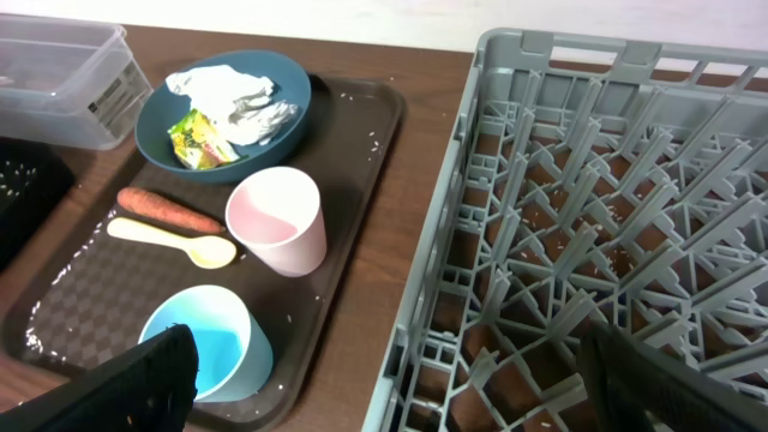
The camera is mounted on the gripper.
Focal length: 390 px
* **gripper opening for the pink cup at (276, 223):** 4 inches.
* **closest between the black tray at (108, 277) and the green-yellow wrapper at (204, 150):** The black tray.
